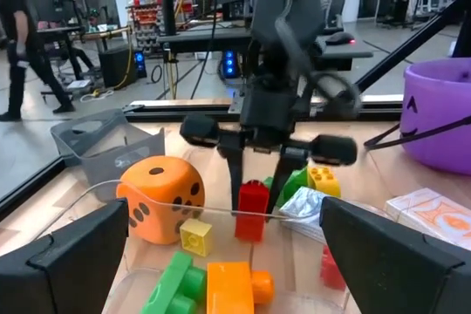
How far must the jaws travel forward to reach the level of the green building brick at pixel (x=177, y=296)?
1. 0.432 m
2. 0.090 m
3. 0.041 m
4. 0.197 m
2
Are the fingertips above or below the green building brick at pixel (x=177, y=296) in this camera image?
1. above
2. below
1
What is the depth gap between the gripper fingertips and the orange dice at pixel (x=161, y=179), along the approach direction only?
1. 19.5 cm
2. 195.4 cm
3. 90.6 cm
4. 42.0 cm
1
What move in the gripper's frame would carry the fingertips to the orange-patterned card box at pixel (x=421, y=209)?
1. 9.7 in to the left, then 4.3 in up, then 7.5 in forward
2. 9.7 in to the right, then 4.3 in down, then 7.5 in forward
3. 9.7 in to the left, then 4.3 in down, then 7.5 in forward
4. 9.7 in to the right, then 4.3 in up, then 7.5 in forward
2
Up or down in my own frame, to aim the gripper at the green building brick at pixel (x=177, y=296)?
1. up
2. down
2
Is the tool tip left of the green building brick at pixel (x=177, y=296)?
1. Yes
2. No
2
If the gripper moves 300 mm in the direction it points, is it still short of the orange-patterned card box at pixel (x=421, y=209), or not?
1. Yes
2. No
2
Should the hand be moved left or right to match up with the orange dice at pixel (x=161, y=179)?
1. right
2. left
2
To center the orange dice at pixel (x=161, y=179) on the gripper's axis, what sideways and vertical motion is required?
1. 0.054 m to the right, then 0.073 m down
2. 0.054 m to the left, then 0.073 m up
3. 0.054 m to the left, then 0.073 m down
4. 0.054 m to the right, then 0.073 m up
3
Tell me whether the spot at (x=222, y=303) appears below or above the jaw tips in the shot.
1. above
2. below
2
